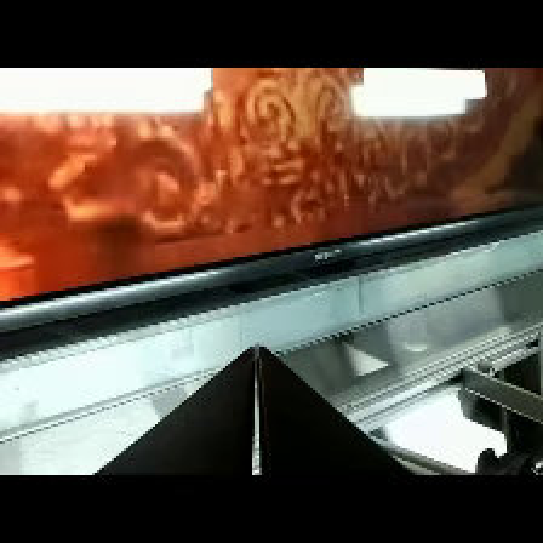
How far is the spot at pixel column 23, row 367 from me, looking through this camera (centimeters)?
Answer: 31.1 centimeters
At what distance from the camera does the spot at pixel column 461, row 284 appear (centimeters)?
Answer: 52.0 centimeters
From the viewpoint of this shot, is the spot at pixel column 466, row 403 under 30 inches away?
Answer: yes
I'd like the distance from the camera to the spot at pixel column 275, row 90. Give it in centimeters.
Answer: 41.1 centimeters
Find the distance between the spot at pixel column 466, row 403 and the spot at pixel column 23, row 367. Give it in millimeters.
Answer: 378 millimeters
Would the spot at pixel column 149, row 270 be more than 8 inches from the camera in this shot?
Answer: yes
